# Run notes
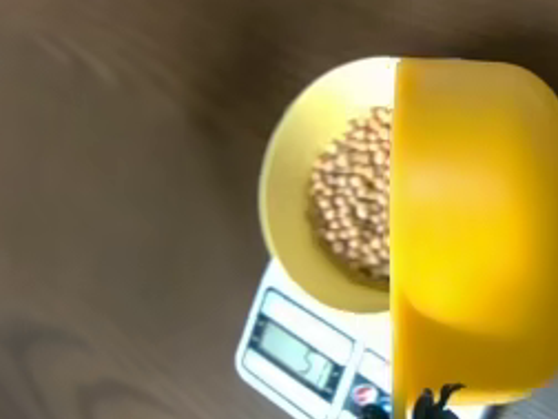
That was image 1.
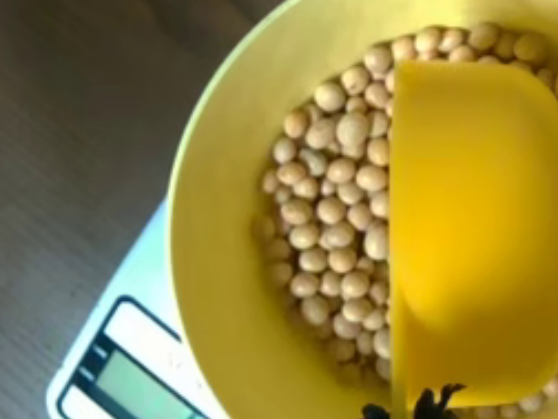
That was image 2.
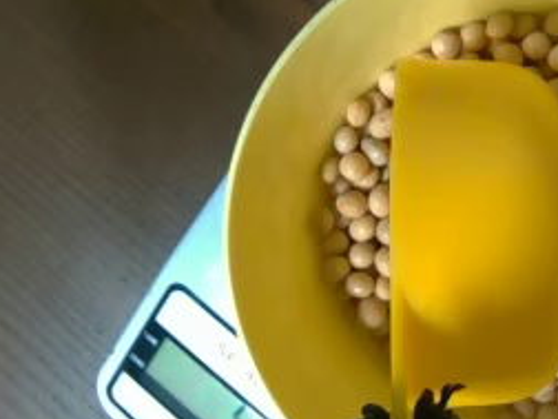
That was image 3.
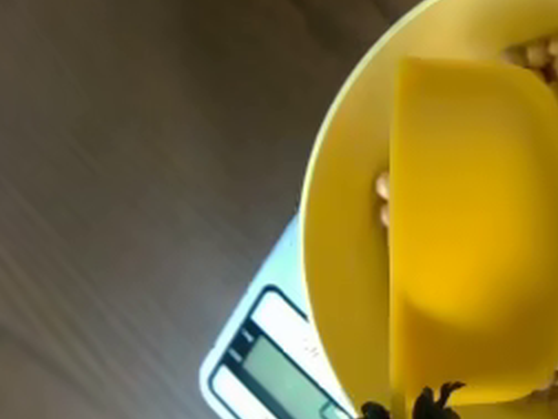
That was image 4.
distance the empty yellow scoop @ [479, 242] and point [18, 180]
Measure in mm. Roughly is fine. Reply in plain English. The empty yellow scoop @ [479, 242] and point [18, 180] are 261 millimeters apart.
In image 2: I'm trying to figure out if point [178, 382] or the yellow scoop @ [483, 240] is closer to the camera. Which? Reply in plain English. Of point [178, 382] and the yellow scoop @ [483, 240], the shallower in depth is the yellow scoop @ [483, 240].
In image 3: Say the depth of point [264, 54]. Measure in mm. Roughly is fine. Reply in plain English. The distance between the camera and point [264, 54] comes out to 228 millimeters.
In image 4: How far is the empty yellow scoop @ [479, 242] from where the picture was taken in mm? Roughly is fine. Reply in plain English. The range from the camera to the empty yellow scoop @ [479, 242] is 112 millimeters.
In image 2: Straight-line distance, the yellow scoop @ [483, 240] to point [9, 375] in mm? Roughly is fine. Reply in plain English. The distance from the yellow scoop @ [483, 240] to point [9, 375] is 216 millimeters.
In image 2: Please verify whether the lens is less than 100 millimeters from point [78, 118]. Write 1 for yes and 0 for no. 0
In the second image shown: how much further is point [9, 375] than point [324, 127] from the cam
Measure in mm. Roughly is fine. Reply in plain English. The additional distance from the camera to point [9, 375], beyond point [324, 127], is 106 millimeters.
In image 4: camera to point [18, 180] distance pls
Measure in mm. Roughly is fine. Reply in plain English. Along the camera's viewing axis, point [18, 180] is 329 millimeters out.
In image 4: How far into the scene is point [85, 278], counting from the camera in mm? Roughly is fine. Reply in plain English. The estimated depth of point [85, 278] from the camera is 316 millimeters.
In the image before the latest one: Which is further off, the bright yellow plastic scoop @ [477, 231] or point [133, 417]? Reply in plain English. Between the bright yellow plastic scoop @ [477, 231] and point [133, 417], the one lying at greater depth is point [133, 417].
